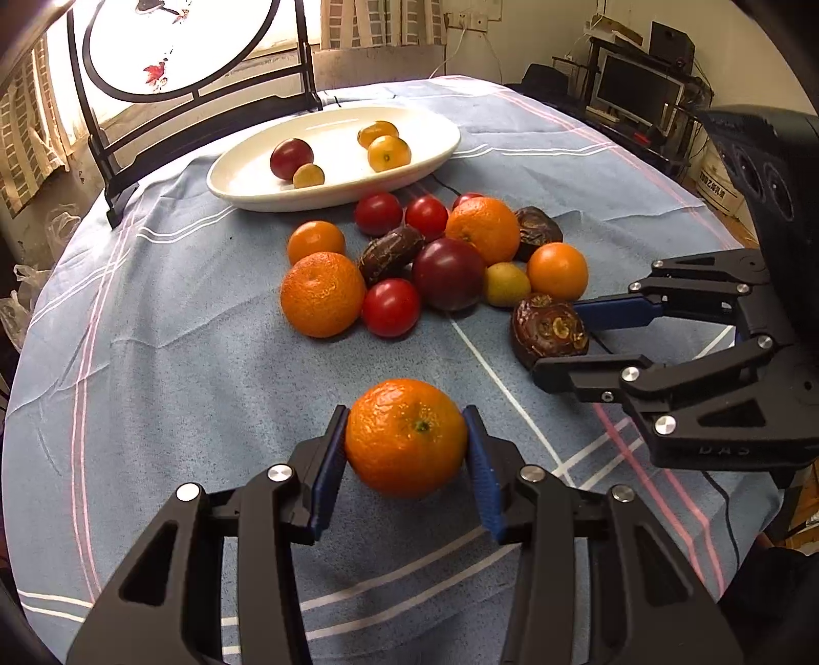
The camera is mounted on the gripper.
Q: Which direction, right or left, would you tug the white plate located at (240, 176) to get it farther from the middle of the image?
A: Left
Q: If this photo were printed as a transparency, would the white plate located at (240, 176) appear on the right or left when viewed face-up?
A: Left
